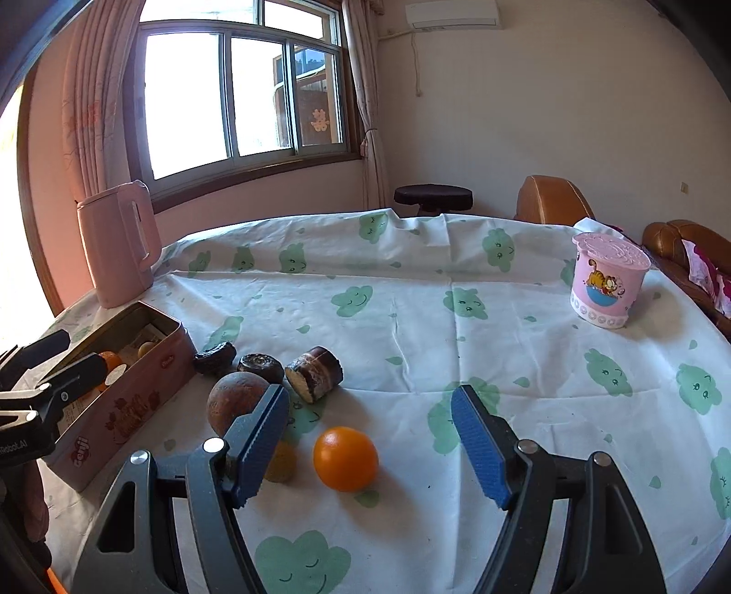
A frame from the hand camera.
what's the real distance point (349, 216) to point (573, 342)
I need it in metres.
0.344 metres
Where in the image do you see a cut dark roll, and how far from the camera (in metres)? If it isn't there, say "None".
(315, 373), 0.186 metres
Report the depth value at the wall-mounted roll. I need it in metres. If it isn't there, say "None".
None
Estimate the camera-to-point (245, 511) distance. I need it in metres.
0.124 metres
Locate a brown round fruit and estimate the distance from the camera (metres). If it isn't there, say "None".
(238, 402), 0.148 metres
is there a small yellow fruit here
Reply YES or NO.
YES
